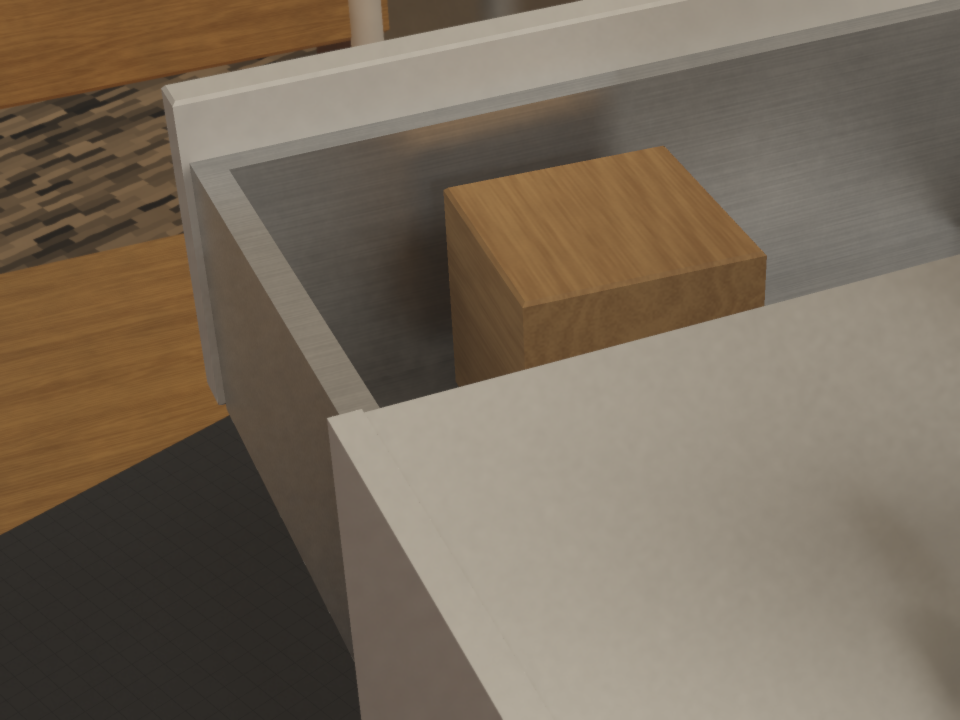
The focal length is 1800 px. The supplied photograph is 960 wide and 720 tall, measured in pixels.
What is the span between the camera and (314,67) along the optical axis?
1.484 feet

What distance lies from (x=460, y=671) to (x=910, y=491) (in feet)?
0.26

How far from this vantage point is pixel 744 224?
516 mm

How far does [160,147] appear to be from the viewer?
2740 millimetres

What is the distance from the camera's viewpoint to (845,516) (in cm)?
28.2

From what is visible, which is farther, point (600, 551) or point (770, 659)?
point (600, 551)

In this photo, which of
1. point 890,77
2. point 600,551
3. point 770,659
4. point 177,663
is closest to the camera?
point 770,659

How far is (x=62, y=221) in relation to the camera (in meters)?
2.56

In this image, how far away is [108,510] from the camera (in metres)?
0.79

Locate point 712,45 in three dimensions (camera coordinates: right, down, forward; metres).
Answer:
(0.063, -0.085, 0.490)

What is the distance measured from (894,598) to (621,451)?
0.177ft

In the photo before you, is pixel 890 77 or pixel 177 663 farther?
pixel 177 663

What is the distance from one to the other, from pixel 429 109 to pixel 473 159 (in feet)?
0.06

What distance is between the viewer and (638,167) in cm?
46.0

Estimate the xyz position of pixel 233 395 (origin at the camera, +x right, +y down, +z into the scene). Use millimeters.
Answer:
(-65, 9, 473)

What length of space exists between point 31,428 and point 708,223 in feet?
3.23

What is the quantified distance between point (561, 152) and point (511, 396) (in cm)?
17.7

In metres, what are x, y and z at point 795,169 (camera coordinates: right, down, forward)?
(0.090, -0.054, 0.512)

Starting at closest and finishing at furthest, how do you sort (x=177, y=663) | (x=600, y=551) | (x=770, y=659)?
1. (x=770, y=659)
2. (x=600, y=551)
3. (x=177, y=663)

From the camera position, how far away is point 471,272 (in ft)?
1.47

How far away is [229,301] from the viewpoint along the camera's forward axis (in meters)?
0.44

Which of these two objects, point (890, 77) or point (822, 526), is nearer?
point (822, 526)

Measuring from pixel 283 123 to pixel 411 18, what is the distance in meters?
1.17
